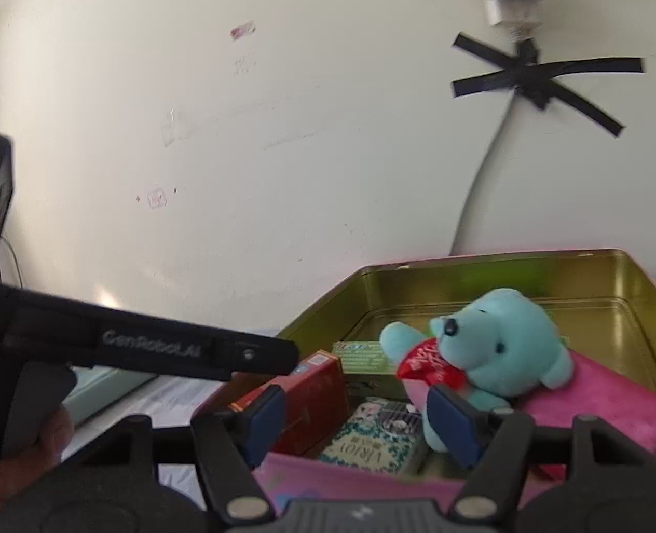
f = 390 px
The point at [489, 360] has a depth from the camera of 8 inches.
Depth comparison of the point at [116, 78] and the point at [404, 435]: the farther is the point at [116, 78].
Of the point at [568, 376] and the point at [274, 410], the camera is farther from the point at [568, 376].
The distance between the lens and the point at [122, 331] is 4 inches.
The z-distance from the camera to the point at [204, 264] is 20 inches.
